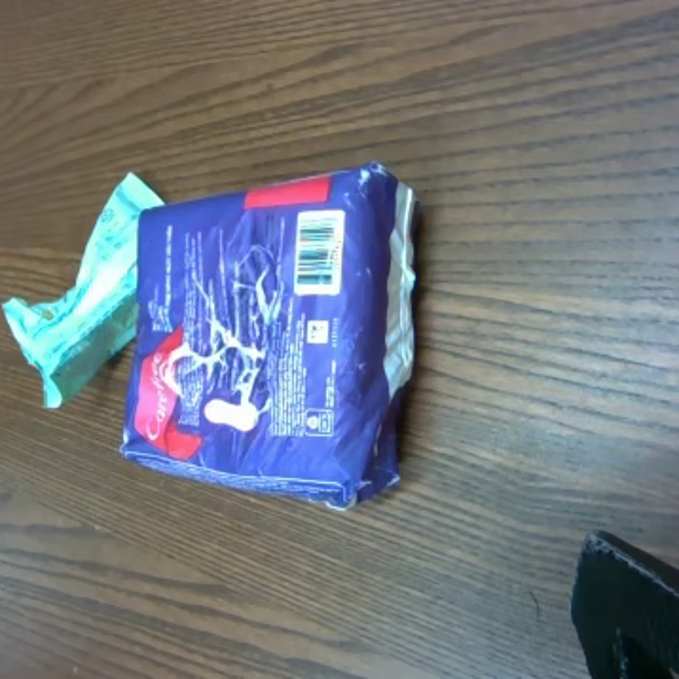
Would a 6 centimetres slot accommodate the purple pack widthwise?
Answer:
No
Okay, the purple pack versus the green packet seen at <74, 330>: which one's closer to the camera?
Answer:
The purple pack
How far is the purple pack seen at <272, 363> from the green packet seen at <74, 330>? Answer in centimeters.
Answer:
14.8 centimetres
